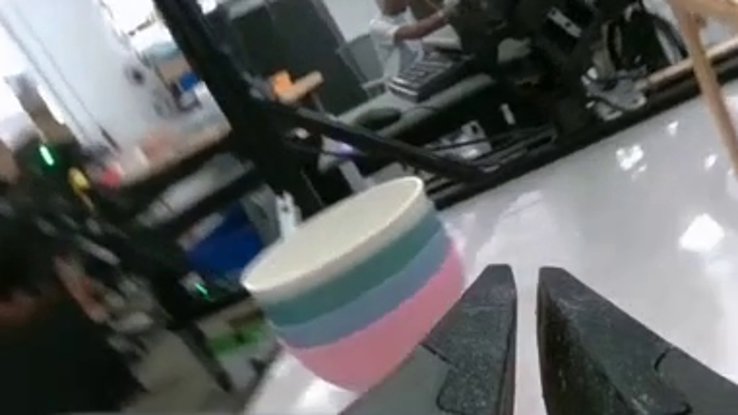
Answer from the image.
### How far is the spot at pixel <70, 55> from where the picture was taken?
4.15 m from the camera.

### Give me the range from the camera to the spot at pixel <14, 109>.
I'd estimate 3.89 m.

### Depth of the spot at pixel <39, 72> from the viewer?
Roughly 4.01 m.

